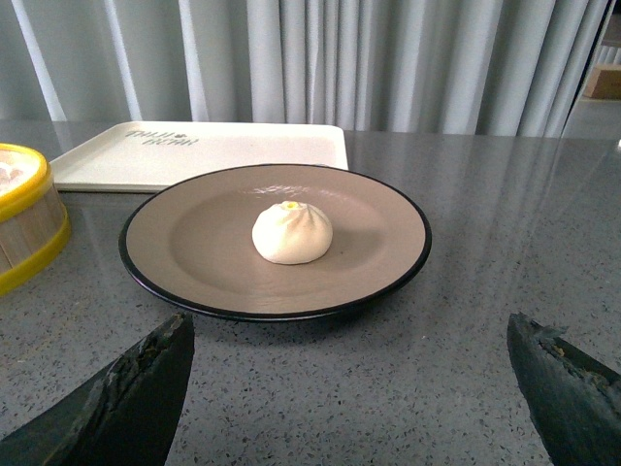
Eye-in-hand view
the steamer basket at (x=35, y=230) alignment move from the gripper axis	Left: 229 millimeters, down: 78 millimeters
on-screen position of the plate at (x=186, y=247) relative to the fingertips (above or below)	Above
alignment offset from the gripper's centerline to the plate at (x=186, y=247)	Left: 102 millimeters, down: 83 millimeters
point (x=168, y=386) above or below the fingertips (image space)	Below
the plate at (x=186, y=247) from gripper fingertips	217 millimeters
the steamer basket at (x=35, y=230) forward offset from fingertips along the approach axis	191 millimeters
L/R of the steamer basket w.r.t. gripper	Left
